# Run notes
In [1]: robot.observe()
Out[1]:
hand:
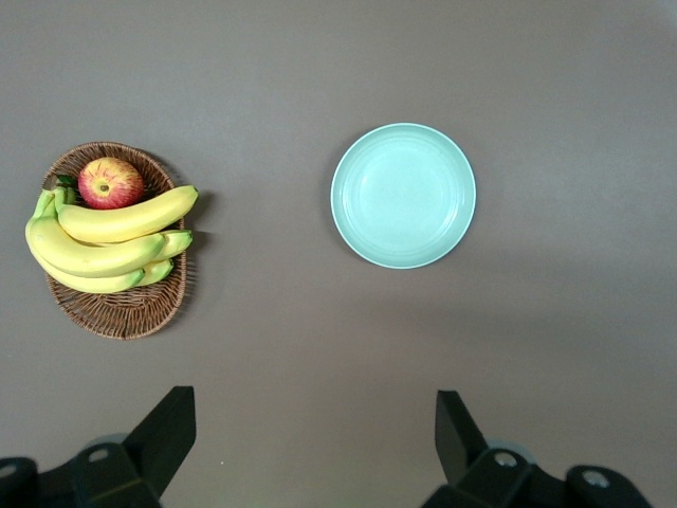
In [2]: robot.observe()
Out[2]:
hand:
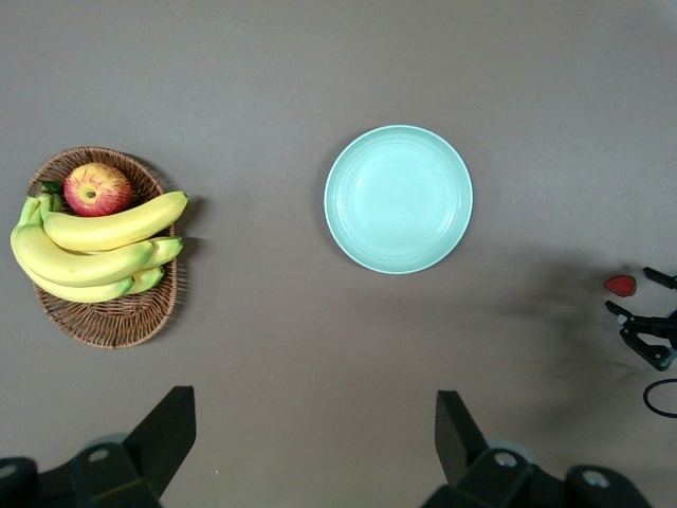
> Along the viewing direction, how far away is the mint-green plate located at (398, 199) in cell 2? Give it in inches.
22.5 inches
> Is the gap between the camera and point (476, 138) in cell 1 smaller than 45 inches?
yep
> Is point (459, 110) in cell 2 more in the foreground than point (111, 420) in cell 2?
yep
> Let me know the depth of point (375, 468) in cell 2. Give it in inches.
25.5 inches
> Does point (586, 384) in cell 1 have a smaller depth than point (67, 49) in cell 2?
nope
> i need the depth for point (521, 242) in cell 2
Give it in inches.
23.0 inches
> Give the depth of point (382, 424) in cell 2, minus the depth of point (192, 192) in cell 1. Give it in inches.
3.7 inches
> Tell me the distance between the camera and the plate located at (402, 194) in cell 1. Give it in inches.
23.0 inches
